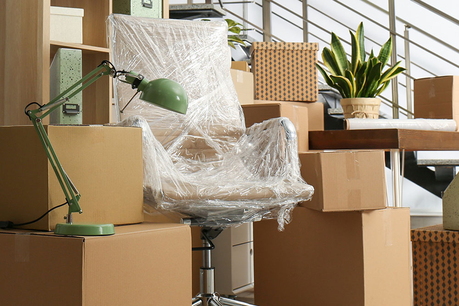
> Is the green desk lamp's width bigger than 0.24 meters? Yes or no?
yes
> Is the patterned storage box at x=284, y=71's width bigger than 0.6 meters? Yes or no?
no
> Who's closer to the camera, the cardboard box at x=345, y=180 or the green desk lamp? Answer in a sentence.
From the camera's viewpoint, the closer of the cardboard box at x=345, y=180 and the green desk lamp is the green desk lamp.
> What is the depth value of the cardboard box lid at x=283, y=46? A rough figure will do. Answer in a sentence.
The distance between the lens and the cardboard box lid at x=283, y=46 is 3.9 meters.
